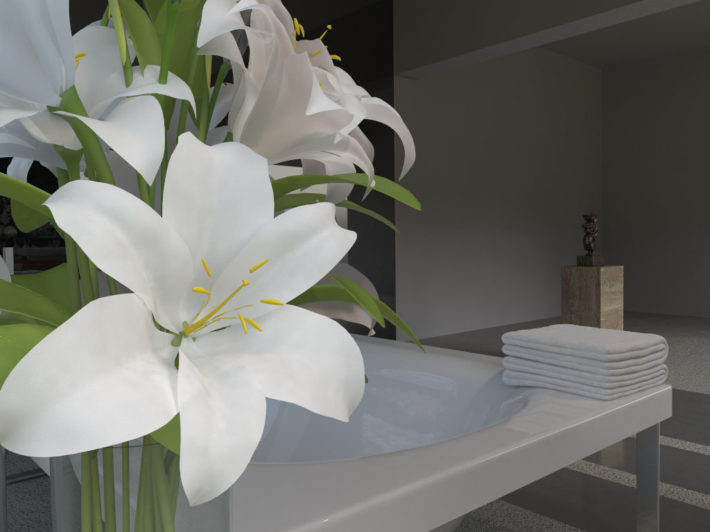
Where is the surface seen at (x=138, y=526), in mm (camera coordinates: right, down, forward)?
(-154, 190, 438)

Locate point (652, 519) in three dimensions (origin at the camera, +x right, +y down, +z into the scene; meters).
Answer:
(0.79, 0.69, 1.63)

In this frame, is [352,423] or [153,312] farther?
[352,423]

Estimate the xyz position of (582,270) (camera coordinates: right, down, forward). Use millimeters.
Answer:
(1549, 72, 4183)

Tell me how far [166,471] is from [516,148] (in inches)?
254

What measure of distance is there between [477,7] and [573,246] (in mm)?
3596

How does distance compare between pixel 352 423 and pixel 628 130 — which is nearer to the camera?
pixel 352 423

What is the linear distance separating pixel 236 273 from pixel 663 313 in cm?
777

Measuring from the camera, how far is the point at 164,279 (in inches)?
14.1

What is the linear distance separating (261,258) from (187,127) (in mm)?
284

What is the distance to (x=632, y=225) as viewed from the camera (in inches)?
293

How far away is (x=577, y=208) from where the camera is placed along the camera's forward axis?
732 centimetres

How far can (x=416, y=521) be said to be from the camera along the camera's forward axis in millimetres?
960

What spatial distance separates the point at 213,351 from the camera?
39 centimetres

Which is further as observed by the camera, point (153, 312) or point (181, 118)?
point (181, 118)

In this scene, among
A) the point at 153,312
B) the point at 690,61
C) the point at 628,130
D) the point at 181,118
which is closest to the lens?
the point at 153,312

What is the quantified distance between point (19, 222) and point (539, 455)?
984 mm

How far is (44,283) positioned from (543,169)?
680 cm

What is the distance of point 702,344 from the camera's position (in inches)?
201

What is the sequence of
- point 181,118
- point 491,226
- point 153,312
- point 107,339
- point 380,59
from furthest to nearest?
point 491,226 → point 380,59 → point 181,118 → point 153,312 → point 107,339

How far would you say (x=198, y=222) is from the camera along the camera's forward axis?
374 millimetres

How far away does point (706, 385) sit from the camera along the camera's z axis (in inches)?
145

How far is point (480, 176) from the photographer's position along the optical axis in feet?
20.0
